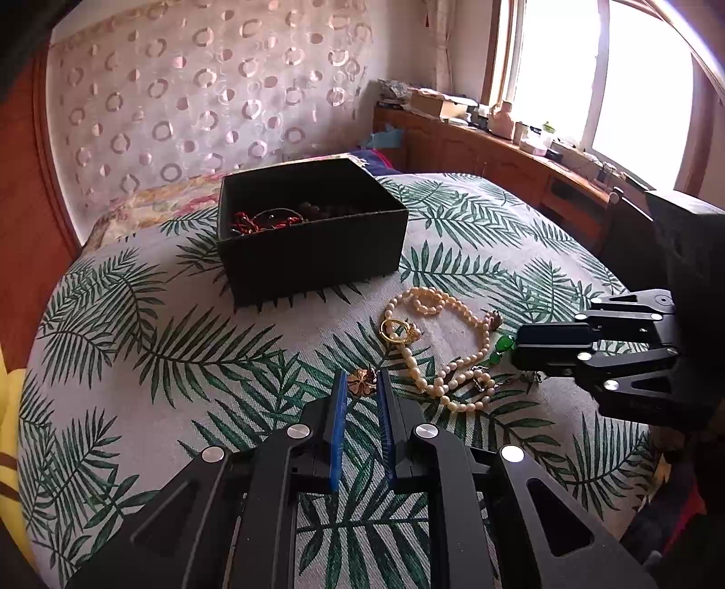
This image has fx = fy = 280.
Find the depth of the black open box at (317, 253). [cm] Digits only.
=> 17.7
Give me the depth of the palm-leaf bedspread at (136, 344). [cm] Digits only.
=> 15.3
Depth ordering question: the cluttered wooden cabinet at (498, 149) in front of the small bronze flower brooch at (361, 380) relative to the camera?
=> no
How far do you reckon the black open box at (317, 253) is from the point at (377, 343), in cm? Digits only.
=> 6.9
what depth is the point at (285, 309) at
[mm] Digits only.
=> 187
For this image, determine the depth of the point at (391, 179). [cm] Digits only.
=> 36.7
